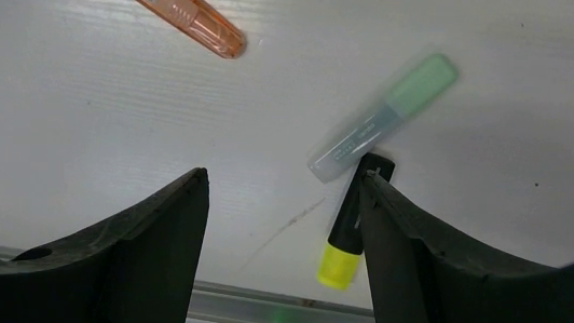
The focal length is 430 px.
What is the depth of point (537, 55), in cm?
28.0
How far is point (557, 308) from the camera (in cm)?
4.0
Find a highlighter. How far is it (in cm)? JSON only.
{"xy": [343, 251], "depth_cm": 30.9}
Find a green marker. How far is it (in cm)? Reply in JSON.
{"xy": [414, 90], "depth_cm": 28.0}
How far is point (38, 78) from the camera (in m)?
0.325
